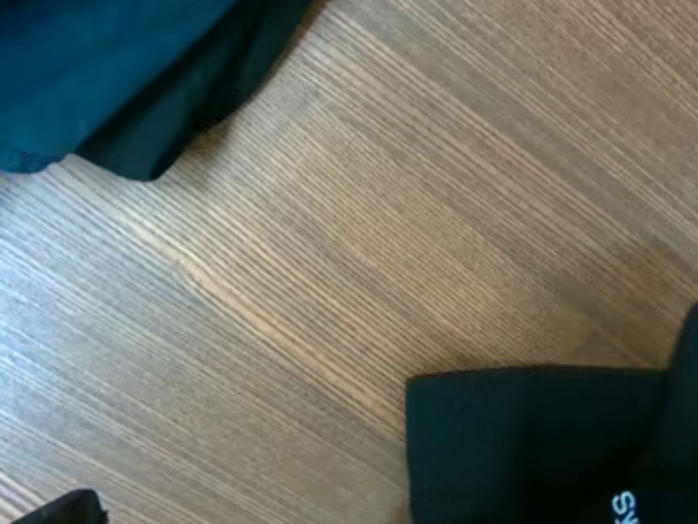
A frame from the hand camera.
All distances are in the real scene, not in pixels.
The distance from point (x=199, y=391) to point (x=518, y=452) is 0.148 m.
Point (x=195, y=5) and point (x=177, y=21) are 0.008 m apart.
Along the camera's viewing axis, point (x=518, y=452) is 0.292 m out.
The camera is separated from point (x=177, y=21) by 0.231 m.
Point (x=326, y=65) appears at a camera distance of 0.279 m.
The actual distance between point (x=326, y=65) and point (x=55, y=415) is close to 0.196 m.
